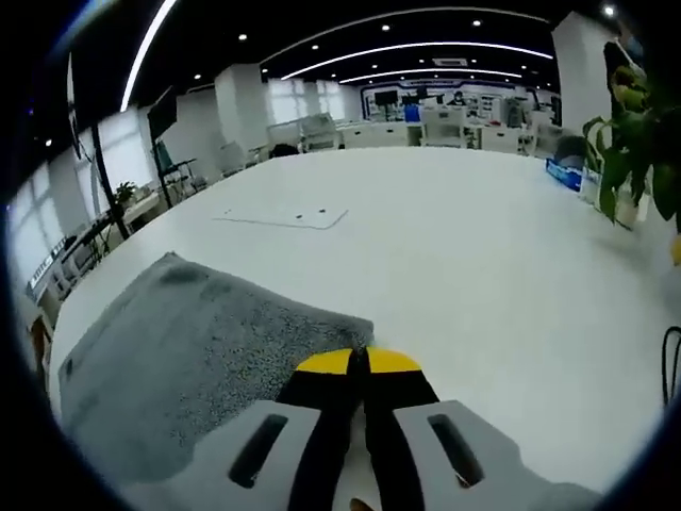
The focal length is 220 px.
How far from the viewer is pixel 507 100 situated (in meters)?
1.95

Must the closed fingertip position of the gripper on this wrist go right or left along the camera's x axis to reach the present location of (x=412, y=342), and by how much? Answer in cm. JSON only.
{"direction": "right", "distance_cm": 2.6}

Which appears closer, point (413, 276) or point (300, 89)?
point (413, 276)

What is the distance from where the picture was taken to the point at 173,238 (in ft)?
1.16

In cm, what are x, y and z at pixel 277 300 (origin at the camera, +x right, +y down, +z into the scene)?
(-5.6, 3.9, 15.9)

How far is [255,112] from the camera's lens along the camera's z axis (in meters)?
3.63

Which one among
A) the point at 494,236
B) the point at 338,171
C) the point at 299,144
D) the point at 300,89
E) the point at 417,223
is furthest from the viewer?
the point at 300,89

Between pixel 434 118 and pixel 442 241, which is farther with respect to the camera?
pixel 434 118

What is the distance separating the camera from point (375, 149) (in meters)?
0.75

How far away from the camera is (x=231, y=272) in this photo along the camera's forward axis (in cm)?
22.4

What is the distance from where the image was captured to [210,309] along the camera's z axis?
0.544 ft

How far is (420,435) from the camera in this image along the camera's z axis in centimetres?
4.4

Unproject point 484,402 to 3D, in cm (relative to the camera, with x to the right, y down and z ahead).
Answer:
(7.1, 8.3, 8.4)

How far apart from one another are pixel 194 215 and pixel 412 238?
515 mm

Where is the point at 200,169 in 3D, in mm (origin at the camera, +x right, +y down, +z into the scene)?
(-3206, -1656, 3771)

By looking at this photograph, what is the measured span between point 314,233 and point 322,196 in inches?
5.26

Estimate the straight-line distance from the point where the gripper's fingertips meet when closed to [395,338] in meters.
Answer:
0.02

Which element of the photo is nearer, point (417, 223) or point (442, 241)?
point (442, 241)

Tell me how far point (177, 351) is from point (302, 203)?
0.29 meters

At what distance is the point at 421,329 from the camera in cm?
13.6

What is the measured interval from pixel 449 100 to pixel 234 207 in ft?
20.87

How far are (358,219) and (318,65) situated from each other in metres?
6.01

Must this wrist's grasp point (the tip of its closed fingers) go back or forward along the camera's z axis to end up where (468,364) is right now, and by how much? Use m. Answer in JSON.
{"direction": "back", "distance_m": 0.021}

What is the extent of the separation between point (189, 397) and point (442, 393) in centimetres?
16.0

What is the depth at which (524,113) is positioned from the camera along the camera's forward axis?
1.89 m

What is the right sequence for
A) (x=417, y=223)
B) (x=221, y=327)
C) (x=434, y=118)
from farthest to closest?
(x=434, y=118)
(x=417, y=223)
(x=221, y=327)

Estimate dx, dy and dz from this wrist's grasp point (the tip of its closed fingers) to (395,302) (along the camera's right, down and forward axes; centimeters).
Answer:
(2.0, -1.5, 3.2)
